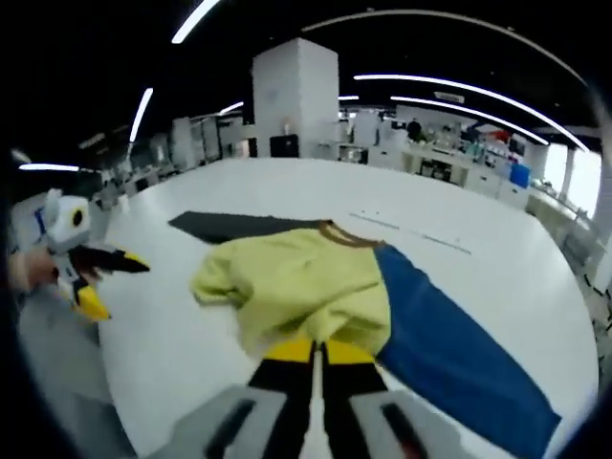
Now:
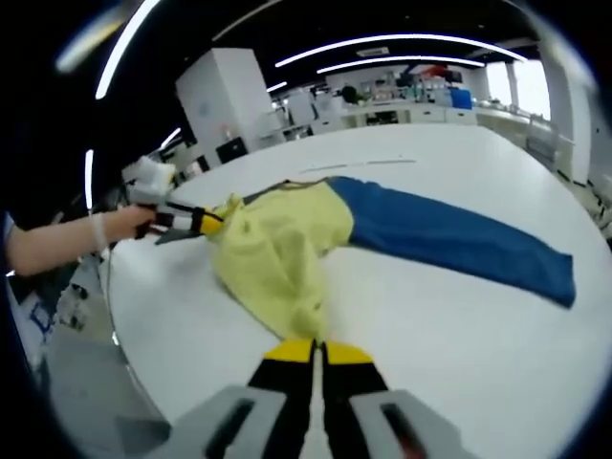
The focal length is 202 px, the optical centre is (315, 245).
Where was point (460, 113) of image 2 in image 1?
[514, 189]
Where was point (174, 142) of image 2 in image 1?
[233, 113]
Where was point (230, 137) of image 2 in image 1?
[287, 131]
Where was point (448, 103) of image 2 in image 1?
[505, 175]
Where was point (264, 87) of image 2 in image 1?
[336, 94]
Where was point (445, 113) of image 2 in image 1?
[500, 184]
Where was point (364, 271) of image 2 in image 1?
hidden
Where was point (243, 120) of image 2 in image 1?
[306, 119]
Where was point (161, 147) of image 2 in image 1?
[219, 113]
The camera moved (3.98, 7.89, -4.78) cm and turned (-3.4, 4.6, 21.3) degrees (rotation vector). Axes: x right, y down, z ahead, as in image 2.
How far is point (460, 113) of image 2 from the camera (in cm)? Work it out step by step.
Same point in image 1: (514, 189)
Lens distortion: too large to triangulate
Depth by eye ≈ 135.0 cm
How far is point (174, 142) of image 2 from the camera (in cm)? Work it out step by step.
Same point in image 1: (233, 113)
Lens distortion: too large to triangulate
Depth by eye ≈ 412.6 cm
